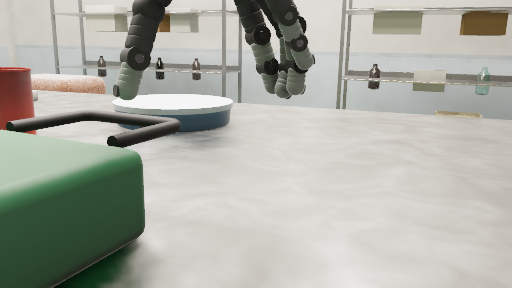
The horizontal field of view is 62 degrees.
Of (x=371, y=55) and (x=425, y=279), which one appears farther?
(x=371, y=55)

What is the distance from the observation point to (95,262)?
0.791ft

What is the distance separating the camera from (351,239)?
28.1cm

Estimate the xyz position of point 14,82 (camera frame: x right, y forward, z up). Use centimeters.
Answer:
(-28.9, 51.3, 7.4)

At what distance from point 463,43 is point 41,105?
439.7cm

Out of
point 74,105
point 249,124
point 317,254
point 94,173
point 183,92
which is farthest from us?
point 183,92

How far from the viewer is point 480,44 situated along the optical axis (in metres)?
4.280

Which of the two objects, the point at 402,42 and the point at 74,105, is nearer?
the point at 74,105

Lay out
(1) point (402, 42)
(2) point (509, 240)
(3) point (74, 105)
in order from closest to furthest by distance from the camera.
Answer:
(2) point (509, 240) → (3) point (74, 105) → (1) point (402, 42)

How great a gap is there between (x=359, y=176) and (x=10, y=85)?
1.368 feet

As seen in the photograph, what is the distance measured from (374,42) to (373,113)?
13.263 feet

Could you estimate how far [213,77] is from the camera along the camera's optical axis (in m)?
5.264

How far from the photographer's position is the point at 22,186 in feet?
0.640

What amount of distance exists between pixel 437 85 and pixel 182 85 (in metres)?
3.062

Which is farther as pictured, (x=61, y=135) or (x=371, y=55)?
(x=371, y=55)

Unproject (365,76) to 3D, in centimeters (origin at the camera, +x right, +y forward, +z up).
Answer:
(98.5, 385.3, 60.7)

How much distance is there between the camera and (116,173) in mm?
243

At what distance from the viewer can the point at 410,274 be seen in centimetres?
23.9

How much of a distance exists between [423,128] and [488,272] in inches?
18.40

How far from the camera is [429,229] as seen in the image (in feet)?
0.982

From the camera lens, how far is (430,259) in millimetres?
257

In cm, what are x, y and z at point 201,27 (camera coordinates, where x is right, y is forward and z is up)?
(-66.0, 518.5, 141.0)

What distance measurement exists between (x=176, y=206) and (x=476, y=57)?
467.3cm
